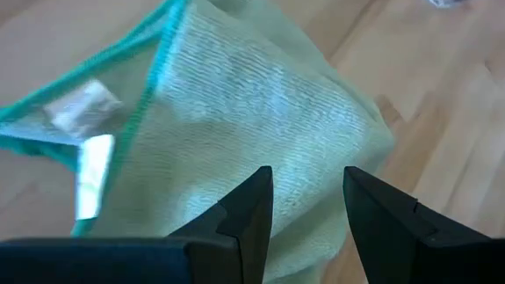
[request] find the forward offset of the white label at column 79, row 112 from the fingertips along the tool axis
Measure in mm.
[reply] 26 mm
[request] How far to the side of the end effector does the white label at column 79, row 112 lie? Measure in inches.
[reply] 4.1 in left
